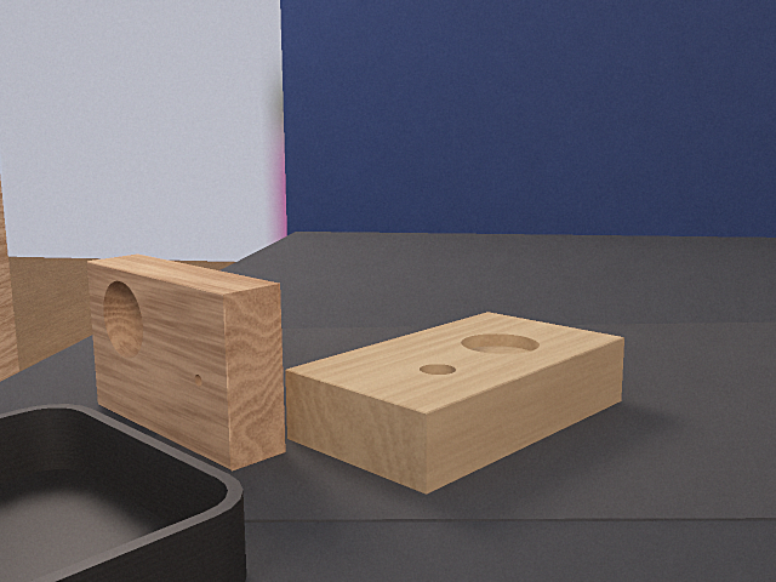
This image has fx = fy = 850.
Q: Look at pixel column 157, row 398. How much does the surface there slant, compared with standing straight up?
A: 0 deg
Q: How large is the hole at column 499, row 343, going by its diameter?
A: 3.7 centimeters
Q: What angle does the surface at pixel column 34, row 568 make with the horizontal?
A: 0 deg
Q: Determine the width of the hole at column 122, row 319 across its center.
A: 3.7 centimeters
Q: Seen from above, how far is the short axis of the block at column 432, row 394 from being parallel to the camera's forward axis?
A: 47 deg
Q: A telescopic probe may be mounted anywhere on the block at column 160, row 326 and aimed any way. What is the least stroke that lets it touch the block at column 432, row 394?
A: 1.0 centimeters
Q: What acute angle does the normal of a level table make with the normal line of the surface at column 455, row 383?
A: 0 deg
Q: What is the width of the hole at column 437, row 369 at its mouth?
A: 1.6 centimeters
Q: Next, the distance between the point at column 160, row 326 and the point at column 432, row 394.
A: 12.3 centimeters
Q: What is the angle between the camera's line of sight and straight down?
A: 78 deg
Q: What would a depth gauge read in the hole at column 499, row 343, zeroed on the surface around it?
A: 0.6 centimeters
